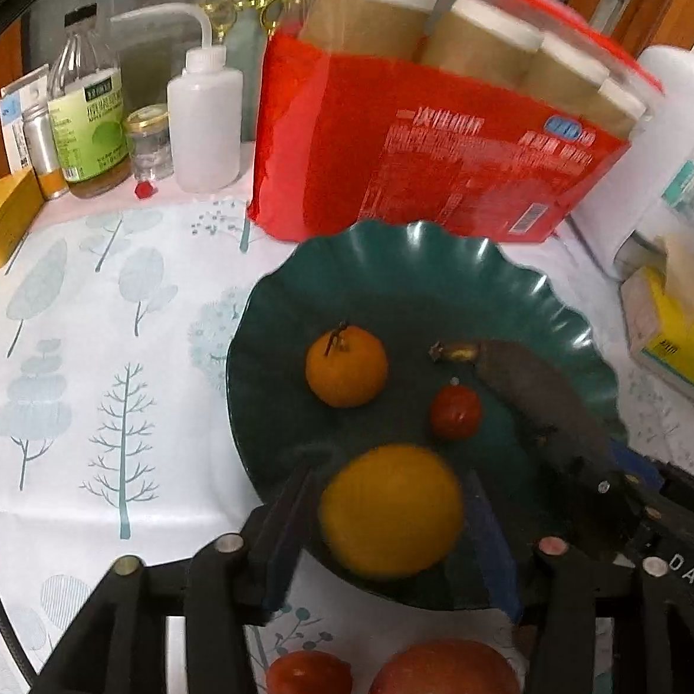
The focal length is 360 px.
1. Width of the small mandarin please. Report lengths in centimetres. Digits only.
4
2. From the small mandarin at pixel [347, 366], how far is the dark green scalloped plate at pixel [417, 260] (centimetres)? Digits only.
12
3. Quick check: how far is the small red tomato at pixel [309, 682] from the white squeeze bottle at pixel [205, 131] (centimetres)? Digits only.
35
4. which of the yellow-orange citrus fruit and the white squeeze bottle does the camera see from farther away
white squeeze bottle
